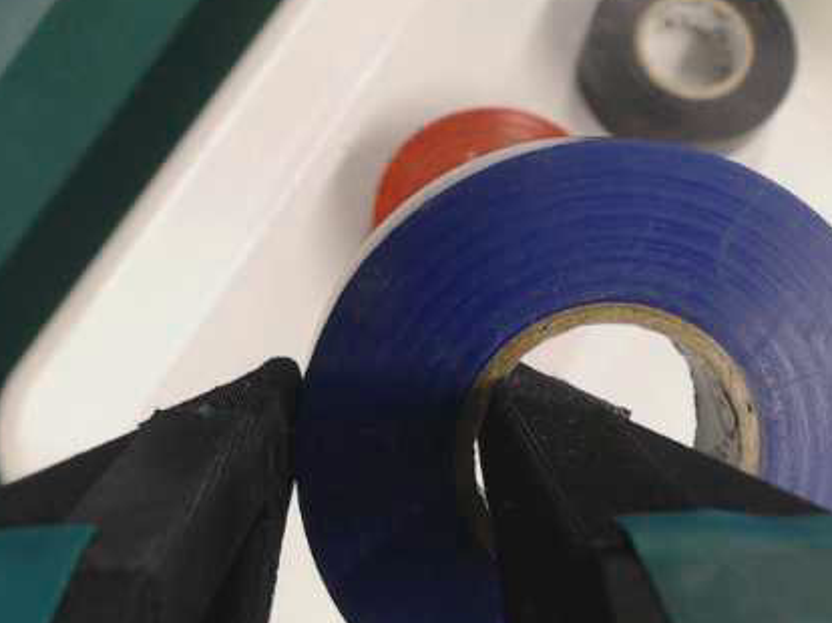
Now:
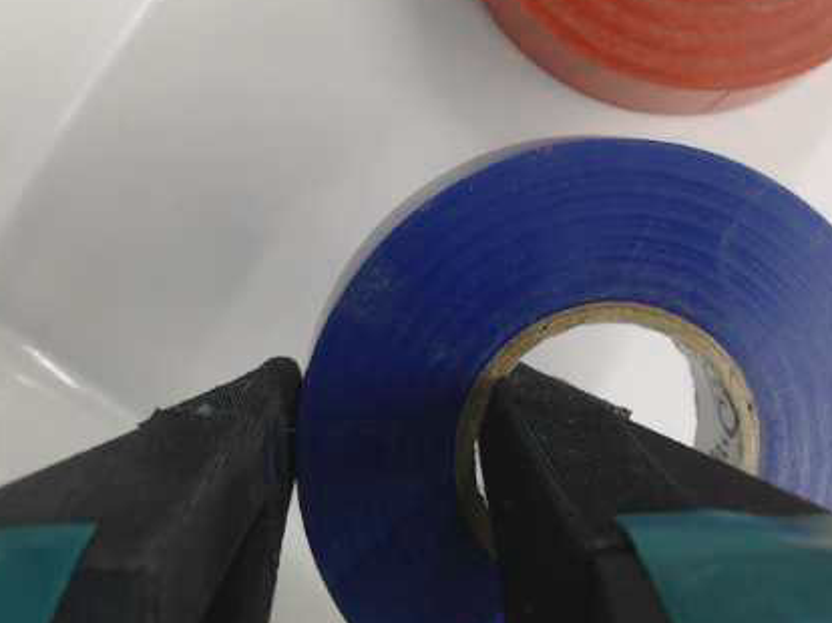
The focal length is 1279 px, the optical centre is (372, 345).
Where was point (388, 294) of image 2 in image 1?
moved
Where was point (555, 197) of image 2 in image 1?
moved
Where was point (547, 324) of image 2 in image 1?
moved
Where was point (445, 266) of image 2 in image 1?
moved
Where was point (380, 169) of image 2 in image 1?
hidden
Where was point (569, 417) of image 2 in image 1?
on the gripper
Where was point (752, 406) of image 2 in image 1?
moved
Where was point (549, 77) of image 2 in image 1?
hidden
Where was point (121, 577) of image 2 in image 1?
on the gripper
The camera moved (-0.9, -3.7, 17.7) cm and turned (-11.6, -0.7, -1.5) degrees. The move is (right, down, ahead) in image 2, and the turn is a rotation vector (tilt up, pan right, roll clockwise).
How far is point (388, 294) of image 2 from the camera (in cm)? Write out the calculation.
Match in image 1: it moved, so can't triangulate
Depth by eye ≈ 13.5 cm
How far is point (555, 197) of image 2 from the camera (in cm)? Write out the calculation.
Match in image 1: it moved, so can't triangulate
Depth by eye ≈ 13.3 cm
